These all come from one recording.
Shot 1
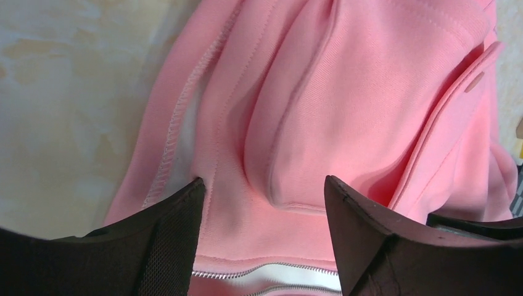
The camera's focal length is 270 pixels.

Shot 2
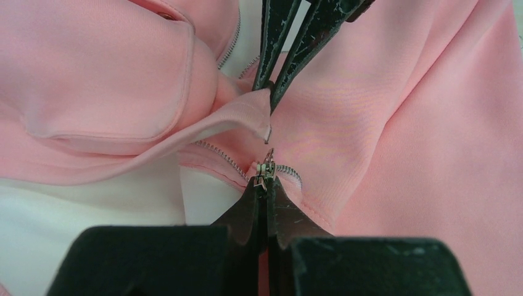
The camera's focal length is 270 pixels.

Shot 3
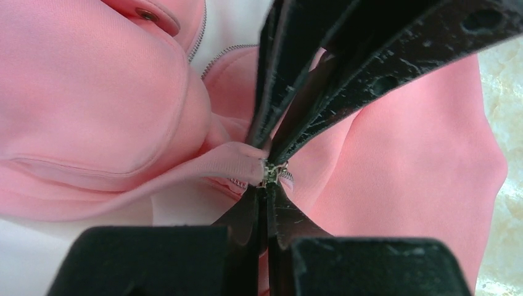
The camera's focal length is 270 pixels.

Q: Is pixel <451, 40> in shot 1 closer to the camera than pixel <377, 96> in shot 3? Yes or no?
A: no
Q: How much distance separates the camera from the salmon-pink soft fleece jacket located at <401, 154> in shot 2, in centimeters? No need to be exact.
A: 20 centimeters
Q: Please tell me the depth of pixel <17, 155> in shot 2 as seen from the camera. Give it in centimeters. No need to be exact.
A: 20 centimeters
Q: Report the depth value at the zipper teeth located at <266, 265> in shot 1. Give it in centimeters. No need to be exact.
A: 20 centimeters
